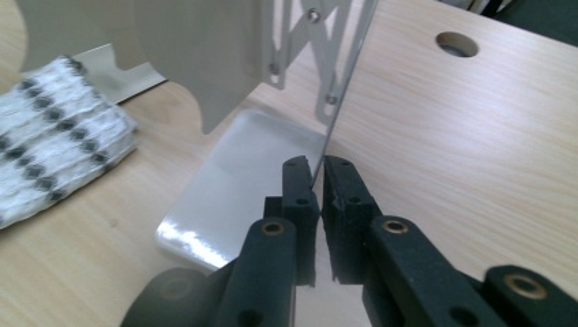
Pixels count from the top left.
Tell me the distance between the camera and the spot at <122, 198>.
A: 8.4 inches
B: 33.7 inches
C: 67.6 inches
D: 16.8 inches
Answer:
A
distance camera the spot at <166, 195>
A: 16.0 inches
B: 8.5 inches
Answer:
B
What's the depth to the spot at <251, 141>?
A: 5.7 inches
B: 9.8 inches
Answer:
B
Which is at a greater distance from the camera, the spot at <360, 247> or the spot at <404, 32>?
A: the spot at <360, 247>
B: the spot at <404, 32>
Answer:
B
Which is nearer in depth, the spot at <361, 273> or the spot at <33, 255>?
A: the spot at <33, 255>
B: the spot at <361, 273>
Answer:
B
